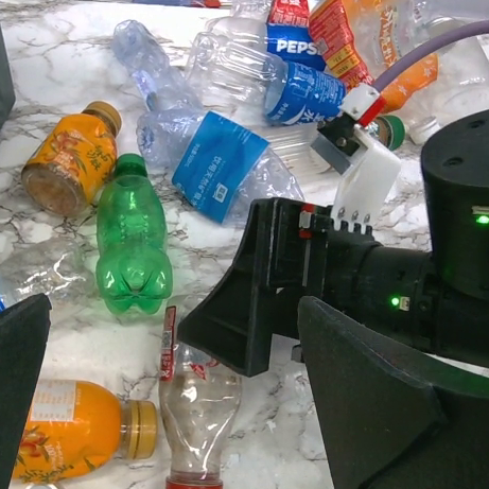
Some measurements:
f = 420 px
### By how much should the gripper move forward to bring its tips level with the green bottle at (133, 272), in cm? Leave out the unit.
10.4

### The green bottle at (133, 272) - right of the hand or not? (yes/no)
No.

